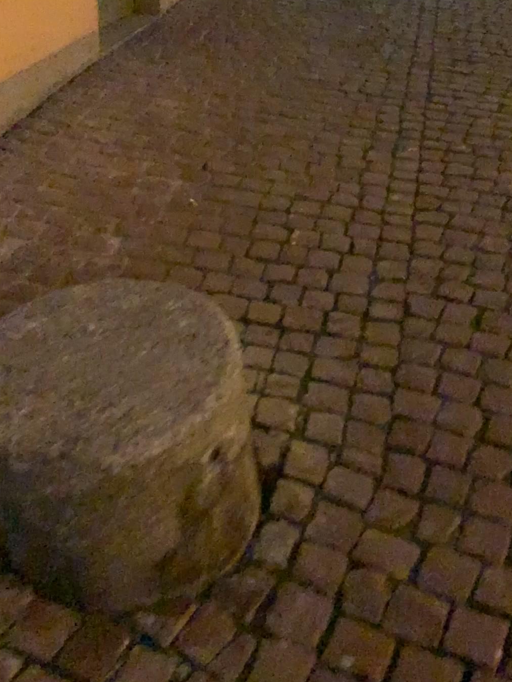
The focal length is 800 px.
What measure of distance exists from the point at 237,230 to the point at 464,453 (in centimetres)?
111

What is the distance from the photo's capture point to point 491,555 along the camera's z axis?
154cm

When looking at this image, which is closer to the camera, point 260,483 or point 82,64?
point 260,483

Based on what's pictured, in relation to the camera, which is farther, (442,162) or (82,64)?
(82,64)

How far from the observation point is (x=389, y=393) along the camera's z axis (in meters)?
1.93

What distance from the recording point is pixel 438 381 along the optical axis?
1972 mm

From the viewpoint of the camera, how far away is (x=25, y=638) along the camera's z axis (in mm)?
1355

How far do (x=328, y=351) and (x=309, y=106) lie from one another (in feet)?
6.04

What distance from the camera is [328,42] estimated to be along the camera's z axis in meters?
4.50

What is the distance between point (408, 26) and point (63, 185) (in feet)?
10.0

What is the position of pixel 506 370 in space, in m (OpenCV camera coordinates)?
(0.63, 0.07, 2.01)

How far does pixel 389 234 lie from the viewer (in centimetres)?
260

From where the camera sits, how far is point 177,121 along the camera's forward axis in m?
3.24

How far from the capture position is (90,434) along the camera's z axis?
1208 millimetres

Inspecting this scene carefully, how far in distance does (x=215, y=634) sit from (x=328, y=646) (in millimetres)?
196

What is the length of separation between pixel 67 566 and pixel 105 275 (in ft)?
3.50

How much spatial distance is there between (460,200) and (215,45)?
6.59ft

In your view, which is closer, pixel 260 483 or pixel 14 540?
pixel 14 540

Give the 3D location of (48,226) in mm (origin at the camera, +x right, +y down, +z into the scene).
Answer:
(-630, -348, 2458)

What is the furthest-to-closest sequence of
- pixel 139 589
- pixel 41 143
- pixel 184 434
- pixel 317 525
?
pixel 41 143, pixel 317 525, pixel 139 589, pixel 184 434

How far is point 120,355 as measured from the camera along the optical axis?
53.6 inches

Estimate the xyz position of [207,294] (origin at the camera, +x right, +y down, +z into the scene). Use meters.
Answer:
(-0.13, -0.13, 2.22)

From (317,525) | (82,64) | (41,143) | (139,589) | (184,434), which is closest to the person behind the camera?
(184,434)
